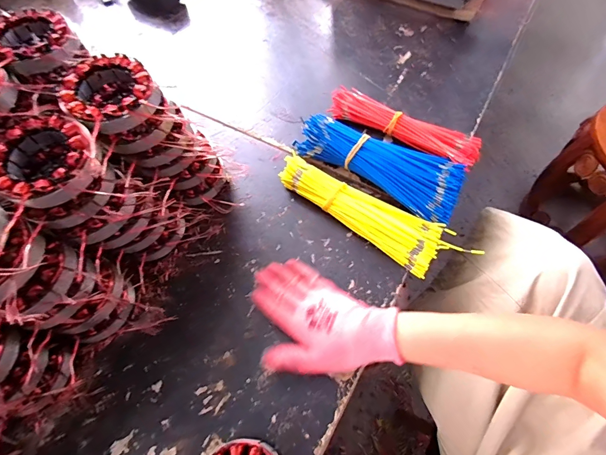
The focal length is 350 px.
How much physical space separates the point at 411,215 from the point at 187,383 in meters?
0.340

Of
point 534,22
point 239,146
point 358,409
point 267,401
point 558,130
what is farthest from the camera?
point 534,22

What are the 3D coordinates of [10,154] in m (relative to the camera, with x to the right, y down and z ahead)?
(-0.263, -0.066, 0.348)

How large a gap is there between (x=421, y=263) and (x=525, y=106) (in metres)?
1.260

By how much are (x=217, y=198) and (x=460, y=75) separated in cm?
46.7

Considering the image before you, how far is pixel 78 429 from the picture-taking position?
40.5cm

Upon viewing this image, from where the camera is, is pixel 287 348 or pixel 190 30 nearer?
pixel 287 348

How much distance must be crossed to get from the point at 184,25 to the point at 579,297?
2.823 ft

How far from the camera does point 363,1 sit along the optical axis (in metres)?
0.712

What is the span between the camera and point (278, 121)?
1.904 feet

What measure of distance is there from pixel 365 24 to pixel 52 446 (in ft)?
2.596

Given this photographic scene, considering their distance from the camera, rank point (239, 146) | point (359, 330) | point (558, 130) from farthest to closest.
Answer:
point (558, 130) > point (239, 146) > point (359, 330)

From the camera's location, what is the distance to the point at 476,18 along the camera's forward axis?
0.655 metres

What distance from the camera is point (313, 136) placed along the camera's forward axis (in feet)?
1.678

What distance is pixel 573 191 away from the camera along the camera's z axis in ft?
3.251

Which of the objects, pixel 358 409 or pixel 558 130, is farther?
pixel 558 130

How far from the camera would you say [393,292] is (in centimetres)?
42.5

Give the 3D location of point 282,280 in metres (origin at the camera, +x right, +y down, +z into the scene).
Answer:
(-0.023, 0.065, 0.436)

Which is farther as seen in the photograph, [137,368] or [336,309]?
[137,368]

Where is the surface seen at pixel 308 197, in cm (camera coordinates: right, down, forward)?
(0.9, -4.2, 49.2)

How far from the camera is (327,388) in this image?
387 millimetres

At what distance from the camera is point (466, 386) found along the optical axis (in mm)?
434

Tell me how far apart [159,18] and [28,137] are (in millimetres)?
513
